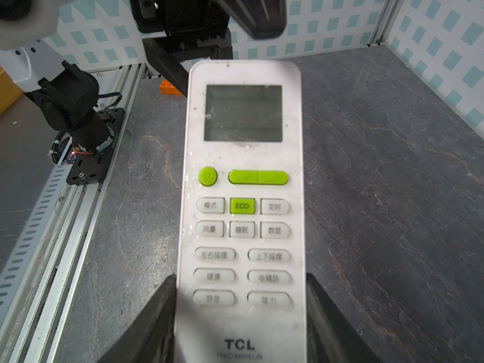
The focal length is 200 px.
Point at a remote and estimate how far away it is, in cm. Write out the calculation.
Pixel: (243, 157)
Endpoints: (180, 211), (304, 211)
Apparent span = 304 − 180 = 124 px
Actual span ≈ 5.5 cm
Depth = focal length × actual span ÷ apparent span = 200 × 5.5 ÷ 124 = 8.9 cm
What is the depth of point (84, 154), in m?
0.421
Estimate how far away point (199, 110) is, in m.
0.098
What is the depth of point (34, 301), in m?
0.288
